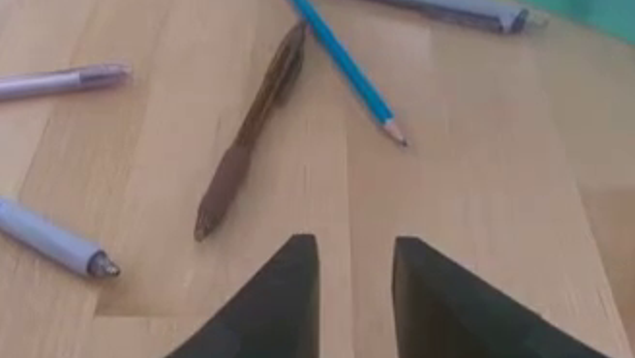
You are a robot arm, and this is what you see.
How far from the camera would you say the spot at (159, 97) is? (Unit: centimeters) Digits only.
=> 30.3
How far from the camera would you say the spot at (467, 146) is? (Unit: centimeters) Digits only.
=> 27.7
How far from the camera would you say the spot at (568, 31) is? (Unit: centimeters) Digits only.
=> 32.5
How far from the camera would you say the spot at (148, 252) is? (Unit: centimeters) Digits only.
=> 24.6
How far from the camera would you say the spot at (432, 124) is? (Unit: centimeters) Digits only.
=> 28.6
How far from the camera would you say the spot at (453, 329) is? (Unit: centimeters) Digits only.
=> 8.0
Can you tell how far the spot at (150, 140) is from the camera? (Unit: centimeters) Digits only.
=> 28.5
